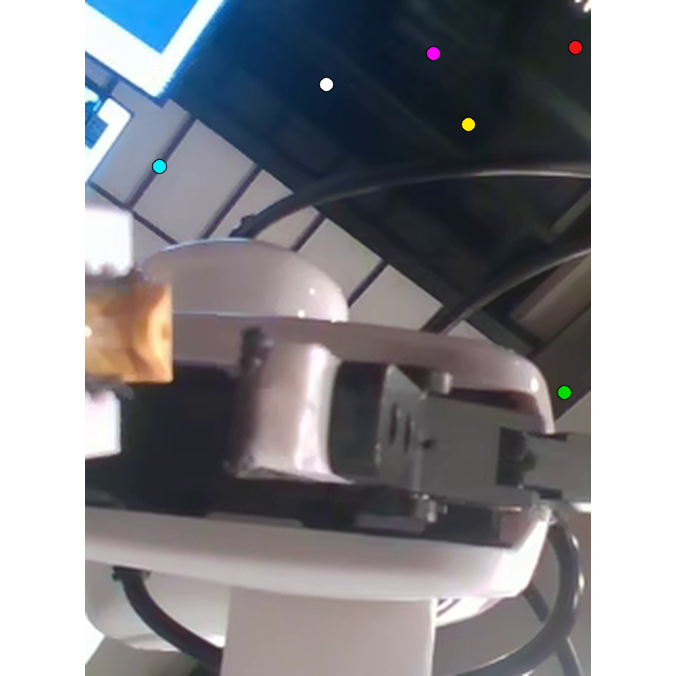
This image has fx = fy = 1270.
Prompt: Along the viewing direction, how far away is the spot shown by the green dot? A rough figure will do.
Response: 7 ft

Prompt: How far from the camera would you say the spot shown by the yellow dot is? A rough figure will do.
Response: 8 ft

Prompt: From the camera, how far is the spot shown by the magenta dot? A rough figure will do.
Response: 8 ft

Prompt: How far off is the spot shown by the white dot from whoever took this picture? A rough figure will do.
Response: 8 ft

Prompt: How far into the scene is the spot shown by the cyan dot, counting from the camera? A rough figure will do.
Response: 8 ft

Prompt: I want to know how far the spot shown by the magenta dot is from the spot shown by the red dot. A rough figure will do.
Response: 1 ft

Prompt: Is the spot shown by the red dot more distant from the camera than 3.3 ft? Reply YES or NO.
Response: YES

